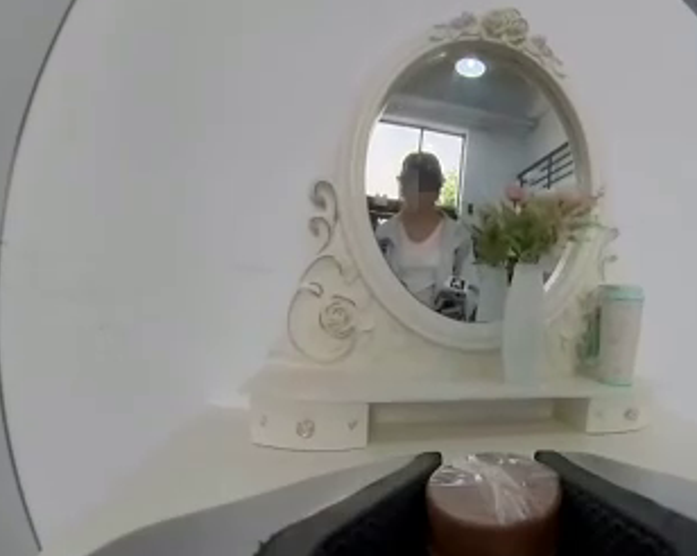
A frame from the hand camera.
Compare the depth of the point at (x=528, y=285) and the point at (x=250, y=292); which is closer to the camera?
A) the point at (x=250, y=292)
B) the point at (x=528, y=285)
B
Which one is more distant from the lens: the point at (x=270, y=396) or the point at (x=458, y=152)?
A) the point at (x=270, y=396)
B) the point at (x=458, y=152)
B
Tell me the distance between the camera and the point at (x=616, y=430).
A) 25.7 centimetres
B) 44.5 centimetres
B
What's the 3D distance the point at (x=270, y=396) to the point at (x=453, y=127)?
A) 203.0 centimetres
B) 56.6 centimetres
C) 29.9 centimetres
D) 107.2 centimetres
B
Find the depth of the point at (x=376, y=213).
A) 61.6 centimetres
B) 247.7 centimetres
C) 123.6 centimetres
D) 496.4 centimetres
A
